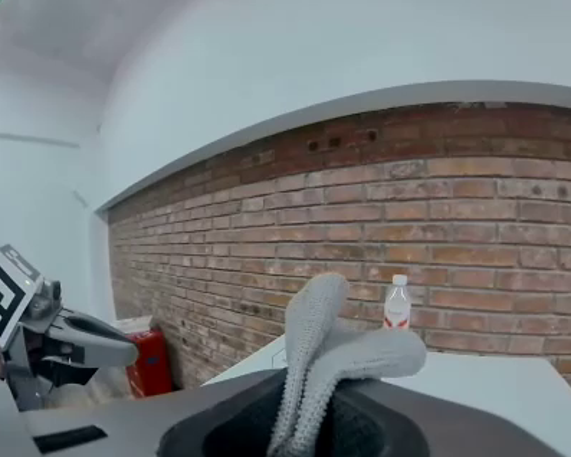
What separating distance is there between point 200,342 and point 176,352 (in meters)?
0.348

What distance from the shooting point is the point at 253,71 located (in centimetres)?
70.6

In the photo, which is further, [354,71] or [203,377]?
[203,377]

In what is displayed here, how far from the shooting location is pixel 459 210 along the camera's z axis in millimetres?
477

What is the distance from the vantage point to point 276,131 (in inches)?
29.02

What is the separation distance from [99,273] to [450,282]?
282.9 centimetres

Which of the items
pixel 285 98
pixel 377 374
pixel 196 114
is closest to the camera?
pixel 377 374

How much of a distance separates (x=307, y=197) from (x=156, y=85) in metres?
1.275

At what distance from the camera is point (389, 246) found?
22.53 inches

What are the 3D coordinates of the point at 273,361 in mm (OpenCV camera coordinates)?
(-31, 314, 457)

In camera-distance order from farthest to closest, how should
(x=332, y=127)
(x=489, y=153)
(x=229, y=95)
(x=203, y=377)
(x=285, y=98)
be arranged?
(x=203, y=377) → (x=229, y=95) → (x=332, y=127) → (x=285, y=98) → (x=489, y=153)

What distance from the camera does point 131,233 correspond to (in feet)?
5.141

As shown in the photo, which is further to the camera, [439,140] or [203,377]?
[203,377]

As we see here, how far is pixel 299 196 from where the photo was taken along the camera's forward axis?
29.23 inches

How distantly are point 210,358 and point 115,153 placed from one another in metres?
1.685

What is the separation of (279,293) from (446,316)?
1.787 feet

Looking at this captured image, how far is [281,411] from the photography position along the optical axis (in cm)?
6.9

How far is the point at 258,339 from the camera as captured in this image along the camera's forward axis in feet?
2.648

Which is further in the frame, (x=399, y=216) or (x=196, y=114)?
(x=196, y=114)

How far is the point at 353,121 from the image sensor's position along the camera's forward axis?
653 mm

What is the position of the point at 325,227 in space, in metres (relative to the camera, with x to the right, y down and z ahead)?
(0.127, -0.004, 0.682)

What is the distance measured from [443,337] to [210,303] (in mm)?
951

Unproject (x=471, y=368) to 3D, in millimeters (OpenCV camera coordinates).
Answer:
(456, 330, 357)
